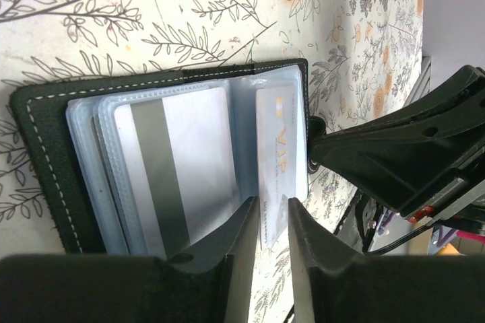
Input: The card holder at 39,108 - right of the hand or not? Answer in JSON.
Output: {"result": false}
